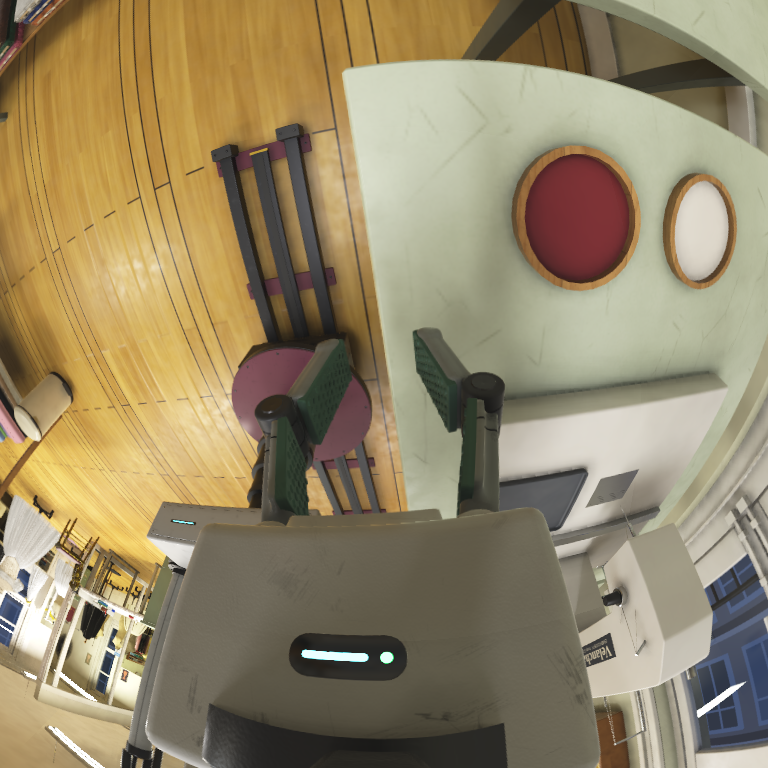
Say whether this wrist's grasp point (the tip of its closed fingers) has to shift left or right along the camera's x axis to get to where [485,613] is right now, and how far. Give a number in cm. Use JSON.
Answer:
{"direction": "right", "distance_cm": 1.8}

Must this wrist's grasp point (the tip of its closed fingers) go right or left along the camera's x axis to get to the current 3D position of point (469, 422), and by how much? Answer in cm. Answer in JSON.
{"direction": "right", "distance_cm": 2.8}

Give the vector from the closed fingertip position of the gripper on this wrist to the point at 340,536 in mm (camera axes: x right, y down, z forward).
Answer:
(-7, 39, -99)

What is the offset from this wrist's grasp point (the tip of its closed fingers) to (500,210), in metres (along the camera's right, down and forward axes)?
(0.094, -0.129, 0.066)

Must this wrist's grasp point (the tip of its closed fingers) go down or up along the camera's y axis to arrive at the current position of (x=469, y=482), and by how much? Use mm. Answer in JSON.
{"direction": "down", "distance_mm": 35}

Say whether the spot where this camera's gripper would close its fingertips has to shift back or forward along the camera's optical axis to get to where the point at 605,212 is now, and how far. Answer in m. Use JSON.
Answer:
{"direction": "forward", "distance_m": 0.053}

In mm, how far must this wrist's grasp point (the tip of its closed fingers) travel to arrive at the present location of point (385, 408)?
1195

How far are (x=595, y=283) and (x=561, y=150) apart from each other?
0.395 ft

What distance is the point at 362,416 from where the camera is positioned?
40.66 inches

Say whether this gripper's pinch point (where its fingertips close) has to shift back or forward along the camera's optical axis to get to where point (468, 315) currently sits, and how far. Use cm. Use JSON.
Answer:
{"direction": "forward", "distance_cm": 12.1}

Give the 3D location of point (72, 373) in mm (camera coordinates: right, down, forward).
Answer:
(-1782, -60, 1273)

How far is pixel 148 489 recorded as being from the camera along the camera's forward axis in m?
1.845

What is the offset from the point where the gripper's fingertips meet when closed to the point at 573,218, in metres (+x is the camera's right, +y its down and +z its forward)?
(0.161, -0.130, 0.061)

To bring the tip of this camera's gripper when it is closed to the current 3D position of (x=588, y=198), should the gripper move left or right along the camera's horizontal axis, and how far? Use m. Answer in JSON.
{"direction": "right", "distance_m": 0.173}

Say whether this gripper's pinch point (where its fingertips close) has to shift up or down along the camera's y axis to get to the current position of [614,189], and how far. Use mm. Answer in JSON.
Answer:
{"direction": "up", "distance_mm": 158}

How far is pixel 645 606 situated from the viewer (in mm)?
213

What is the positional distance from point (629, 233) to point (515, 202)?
0.120 m

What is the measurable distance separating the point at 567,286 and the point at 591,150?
12.2cm

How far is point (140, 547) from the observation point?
8.556 feet

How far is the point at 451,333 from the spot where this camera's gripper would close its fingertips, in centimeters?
15.1
